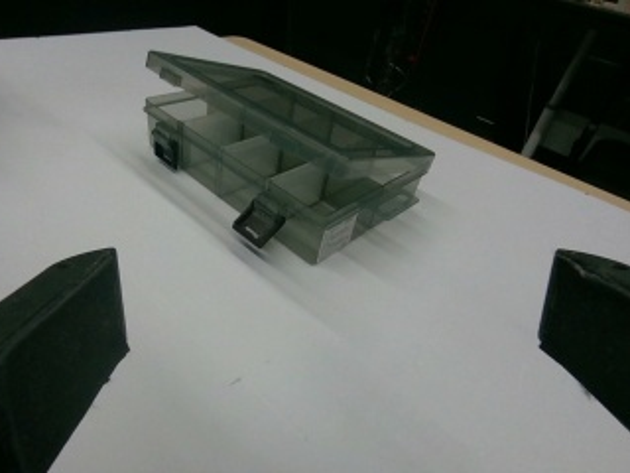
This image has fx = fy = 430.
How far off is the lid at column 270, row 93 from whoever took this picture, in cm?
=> 38.8
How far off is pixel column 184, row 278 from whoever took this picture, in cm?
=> 25.1
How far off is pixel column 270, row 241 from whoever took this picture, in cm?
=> 29.3
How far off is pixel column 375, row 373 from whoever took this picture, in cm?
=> 22.6
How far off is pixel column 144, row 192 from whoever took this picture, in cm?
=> 30.9
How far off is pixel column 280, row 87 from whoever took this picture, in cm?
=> 39.6
